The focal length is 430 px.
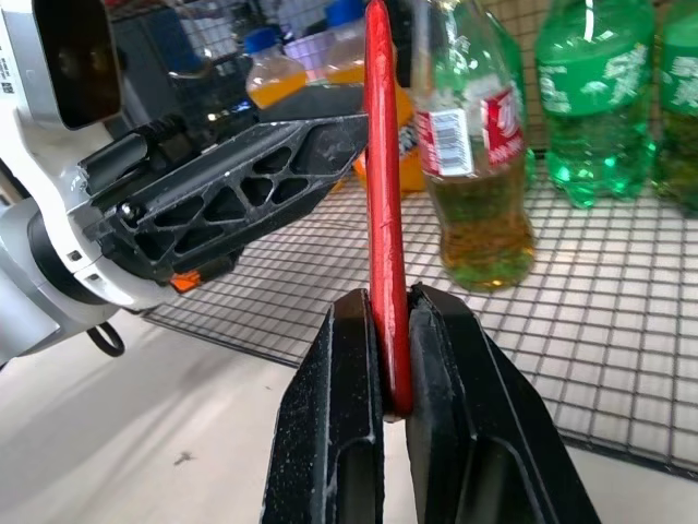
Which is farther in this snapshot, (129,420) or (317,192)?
(129,420)

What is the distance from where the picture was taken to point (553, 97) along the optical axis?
25.7 centimetres

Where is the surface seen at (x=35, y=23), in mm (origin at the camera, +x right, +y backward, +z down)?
(-86, -119, -66)

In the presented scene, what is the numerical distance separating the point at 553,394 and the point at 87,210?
0.192 meters

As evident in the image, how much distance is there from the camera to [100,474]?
0.726 feet

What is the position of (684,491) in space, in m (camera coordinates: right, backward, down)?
(0.111, -0.139, 0.076)

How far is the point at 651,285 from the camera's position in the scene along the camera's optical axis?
21.8 centimetres

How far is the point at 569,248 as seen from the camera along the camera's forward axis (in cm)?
26.6

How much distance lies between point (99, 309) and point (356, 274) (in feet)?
0.563

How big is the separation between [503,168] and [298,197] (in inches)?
5.76

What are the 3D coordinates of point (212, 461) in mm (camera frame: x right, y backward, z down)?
(-64, -208, 98)

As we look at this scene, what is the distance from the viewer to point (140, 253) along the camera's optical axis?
0.133 metres

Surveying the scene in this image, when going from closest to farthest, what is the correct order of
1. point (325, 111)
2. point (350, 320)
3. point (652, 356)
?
1. point (350, 320)
2. point (325, 111)
3. point (652, 356)

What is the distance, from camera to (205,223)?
0.124 m

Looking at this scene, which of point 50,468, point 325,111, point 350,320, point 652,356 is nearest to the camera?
point 350,320

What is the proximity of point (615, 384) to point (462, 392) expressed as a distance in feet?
0.506

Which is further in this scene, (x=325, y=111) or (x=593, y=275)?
(x=593, y=275)

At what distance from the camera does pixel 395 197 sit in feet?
0.287

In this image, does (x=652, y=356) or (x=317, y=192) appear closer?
(x=317, y=192)

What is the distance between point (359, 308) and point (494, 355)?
25mm

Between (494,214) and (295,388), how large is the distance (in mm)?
193

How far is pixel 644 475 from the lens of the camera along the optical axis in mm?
146

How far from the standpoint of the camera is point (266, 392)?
0.779 feet
